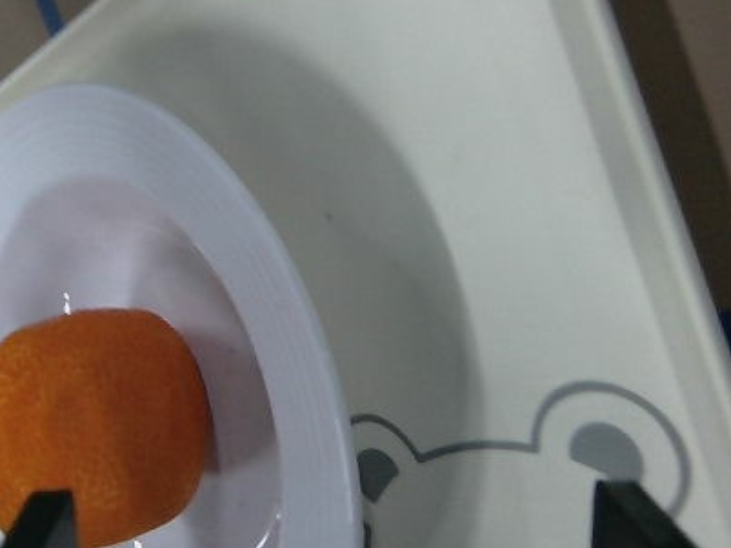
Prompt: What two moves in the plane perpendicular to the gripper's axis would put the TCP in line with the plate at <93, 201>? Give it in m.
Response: Left 0.071 meters, then up 0.047 meters.

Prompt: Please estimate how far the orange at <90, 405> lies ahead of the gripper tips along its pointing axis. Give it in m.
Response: 0.081 meters.

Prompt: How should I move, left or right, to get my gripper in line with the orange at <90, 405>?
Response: Left.

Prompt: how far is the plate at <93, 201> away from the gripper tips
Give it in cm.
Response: 15.4 centimeters.

